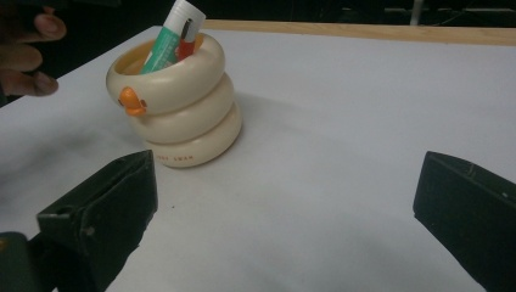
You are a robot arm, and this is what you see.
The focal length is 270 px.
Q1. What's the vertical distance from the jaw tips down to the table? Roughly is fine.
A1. The tips are 10 cm up.

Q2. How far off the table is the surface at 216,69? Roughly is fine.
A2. It's 8 cm up.

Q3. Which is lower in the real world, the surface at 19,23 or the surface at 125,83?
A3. The surface at 125,83 is lower.

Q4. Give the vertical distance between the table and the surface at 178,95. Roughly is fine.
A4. It's 8 cm up.

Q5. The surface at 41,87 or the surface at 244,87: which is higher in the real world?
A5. The surface at 41,87 is higher.

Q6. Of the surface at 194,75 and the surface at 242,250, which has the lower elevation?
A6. It's the surface at 242,250.

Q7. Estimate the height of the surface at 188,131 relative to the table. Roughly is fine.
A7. It's 5 cm up.

